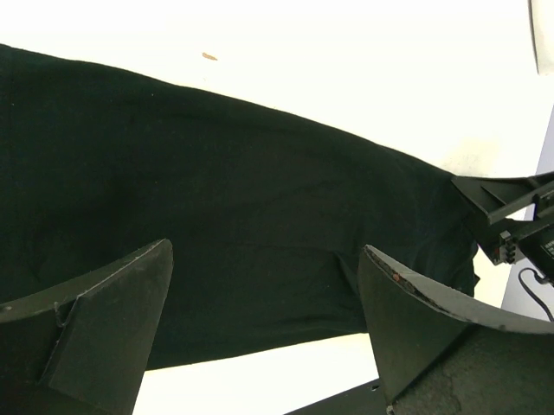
Question: If you measured straight from the spot at (417, 324) to the spot at (328, 239) with a ruler, what would you get?
A) 2.645 m
B) 0.275 m
C) 0.585 m
D) 1.244 m
Answer: B

Question: From this vantage point, how far off is the spot at (417, 324)?
A) 0.177 m
B) 0.085 m
Answer: B

Question: Which sits further from the lens, the spot at (269, 286) or the spot at (107, 138)?
A) the spot at (269, 286)
B) the spot at (107, 138)
Answer: A

Question: Which is closer to where the photo was taken from, the spot at (328, 239) or the spot at (388, 322)?
A) the spot at (328, 239)
B) the spot at (388, 322)
Answer: B

Question: Distance of the spot at (389, 57) from the lens?
A) 0.193 m
B) 0.054 m
C) 0.365 m
D) 0.102 m
Answer: C

Question: distance camera the spot at (306, 322)
A) 0.257 m
B) 0.762 m
C) 0.369 m
D) 0.530 m
Answer: C

Question: How far is the spot at (306, 322) located from the spot at (269, 286)?
A) 0.152 m
B) 0.075 m
Answer: B

Question: Now find how far the spot at (107, 138) is from the spot at (389, 57).
A) 0.299 m
B) 0.150 m
Answer: A

